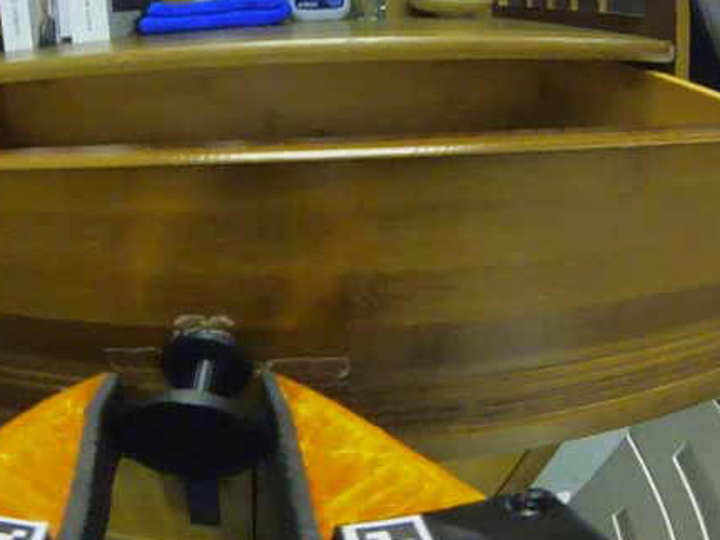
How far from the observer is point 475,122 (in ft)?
1.383

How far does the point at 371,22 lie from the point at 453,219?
35.9 centimetres

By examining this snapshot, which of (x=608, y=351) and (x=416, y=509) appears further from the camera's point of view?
(x=608, y=351)

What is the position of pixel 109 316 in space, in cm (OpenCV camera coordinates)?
(-7.3, 1.8, 15.2)

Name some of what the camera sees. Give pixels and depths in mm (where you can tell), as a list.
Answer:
- folded blue cloth [218,19]: 397 mm
- wooden drawer [274,246]: 142 mm
- round dark knob [204,393]

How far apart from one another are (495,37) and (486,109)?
0.150 m

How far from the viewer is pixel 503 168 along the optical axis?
0.135m

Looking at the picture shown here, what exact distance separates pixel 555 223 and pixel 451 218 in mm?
32

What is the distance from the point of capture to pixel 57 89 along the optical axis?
0.364m

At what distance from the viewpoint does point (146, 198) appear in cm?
13.0

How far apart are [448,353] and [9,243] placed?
0.454 ft

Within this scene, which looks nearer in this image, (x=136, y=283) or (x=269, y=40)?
(x=136, y=283)

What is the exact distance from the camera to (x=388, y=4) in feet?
1.766

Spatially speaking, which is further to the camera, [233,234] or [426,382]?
[426,382]

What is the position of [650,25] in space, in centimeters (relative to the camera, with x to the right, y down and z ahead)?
(20.0, -15.7, 28.3)

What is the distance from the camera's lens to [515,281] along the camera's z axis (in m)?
0.158

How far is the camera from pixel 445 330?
6.51 inches

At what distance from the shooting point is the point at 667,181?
0.475 feet
